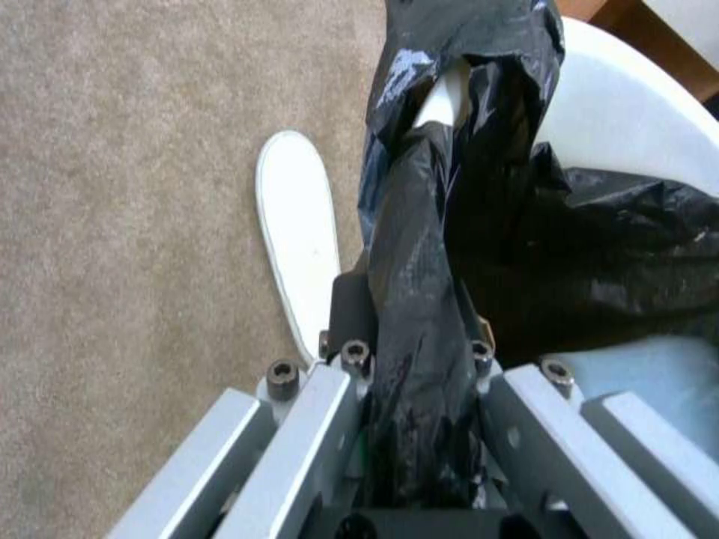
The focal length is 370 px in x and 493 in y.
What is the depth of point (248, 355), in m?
0.447
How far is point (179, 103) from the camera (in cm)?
48.9
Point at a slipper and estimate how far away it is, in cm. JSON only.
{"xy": [299, 233], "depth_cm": 48.8}
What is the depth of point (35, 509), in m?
0.323
